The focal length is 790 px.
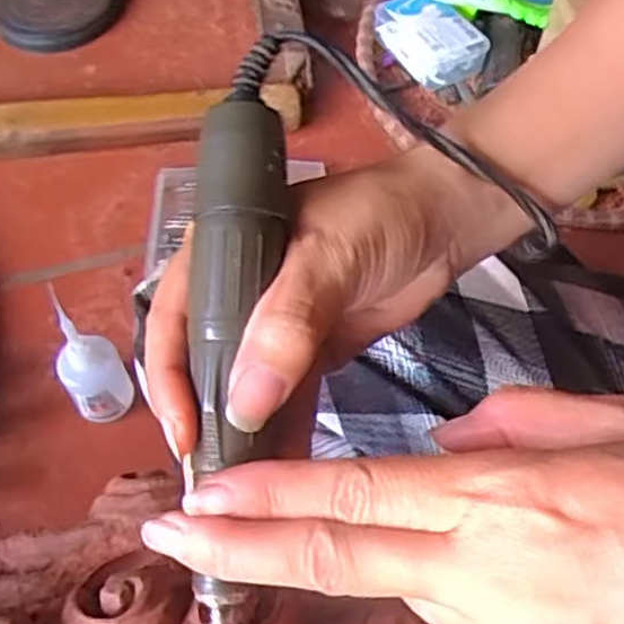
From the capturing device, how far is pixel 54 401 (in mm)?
495

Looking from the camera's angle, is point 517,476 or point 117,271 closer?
point 517,476

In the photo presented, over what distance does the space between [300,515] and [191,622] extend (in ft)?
0.18

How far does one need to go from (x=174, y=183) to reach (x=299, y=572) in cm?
42.4

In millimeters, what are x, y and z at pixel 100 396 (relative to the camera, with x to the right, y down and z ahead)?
(-124, 50, 465)

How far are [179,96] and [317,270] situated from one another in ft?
1.33

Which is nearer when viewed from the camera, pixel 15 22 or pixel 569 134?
pixel 569 134

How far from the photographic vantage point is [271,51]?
248 mm

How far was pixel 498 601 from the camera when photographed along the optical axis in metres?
0.19

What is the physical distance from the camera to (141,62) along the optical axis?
645mm

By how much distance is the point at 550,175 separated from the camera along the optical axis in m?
0.29

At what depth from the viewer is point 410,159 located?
0.27 m

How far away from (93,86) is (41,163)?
86 mm

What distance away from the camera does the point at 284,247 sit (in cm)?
23.7

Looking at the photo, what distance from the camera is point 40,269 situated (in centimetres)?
54.7

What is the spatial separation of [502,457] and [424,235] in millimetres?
85

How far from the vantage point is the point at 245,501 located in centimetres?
21.3

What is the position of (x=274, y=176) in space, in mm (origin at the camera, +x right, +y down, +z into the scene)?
(-11, -41, 236)

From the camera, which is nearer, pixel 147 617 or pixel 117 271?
pixel 147 617

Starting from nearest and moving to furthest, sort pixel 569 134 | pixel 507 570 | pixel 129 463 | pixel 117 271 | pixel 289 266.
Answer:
pixel 507 570, pixel 289 266, pixel 569 134, pixel 129 463, pixel 117 271

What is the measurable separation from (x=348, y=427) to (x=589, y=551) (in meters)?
0.16

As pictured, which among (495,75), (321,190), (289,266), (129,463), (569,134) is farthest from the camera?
(495,75)

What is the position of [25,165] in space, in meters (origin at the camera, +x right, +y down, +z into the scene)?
(-0.218, -0.112, 0.596)
